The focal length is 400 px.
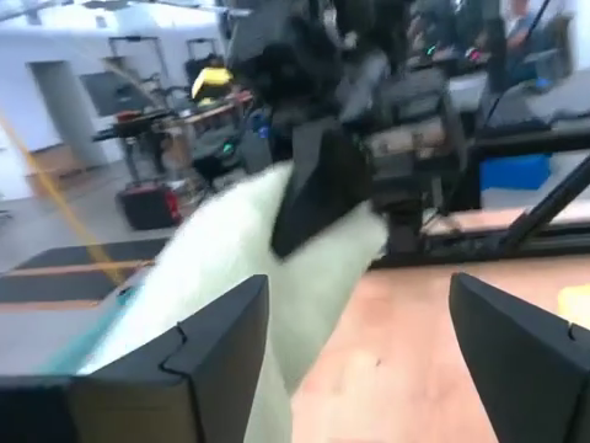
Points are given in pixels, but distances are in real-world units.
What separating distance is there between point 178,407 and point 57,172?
5.968 metres

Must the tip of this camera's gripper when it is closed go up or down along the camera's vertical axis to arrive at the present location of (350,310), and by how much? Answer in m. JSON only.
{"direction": "down", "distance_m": 0.095}

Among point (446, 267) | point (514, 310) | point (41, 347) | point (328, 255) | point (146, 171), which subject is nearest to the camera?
point (514, 310)

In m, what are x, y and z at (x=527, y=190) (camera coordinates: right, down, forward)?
(1.359, -0.183, 2.211)

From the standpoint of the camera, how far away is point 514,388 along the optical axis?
0.242 feet

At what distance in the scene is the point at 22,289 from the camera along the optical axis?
118.99 inches

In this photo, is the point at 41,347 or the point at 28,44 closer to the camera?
the point at 41,347

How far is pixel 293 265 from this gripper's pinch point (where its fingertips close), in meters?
0.093

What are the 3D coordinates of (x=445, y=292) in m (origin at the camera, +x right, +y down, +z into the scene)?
(0.195, 0.091, 0.498)

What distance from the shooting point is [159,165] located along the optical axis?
4110 millimetres

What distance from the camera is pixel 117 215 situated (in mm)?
4322

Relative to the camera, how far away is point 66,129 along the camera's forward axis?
511.7 centimetres

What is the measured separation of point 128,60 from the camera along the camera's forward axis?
4602 mm

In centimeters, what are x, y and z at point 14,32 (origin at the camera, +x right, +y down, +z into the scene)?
(-312.2, -210.8, 467.1)

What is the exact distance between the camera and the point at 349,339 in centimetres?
46.0

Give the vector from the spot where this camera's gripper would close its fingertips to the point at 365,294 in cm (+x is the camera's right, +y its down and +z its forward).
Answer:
(7.9, 8.0, 43.1)

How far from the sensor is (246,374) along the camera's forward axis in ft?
0.281

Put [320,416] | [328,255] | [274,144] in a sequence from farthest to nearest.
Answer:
[320,416] > [274,144] > [328,255]

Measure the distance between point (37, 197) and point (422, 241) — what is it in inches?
243.49

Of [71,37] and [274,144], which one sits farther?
[71,37]

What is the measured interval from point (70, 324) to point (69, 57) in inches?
146.44

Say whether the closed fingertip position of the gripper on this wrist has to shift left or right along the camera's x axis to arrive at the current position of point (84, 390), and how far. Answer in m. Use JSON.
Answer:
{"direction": "left", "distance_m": 0.038}

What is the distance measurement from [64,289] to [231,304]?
3.252 metres

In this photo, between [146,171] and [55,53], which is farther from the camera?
[55,53]

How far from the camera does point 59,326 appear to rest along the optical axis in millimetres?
2465

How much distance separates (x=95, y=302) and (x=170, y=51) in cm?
322.9

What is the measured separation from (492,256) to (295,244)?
1.404 feet
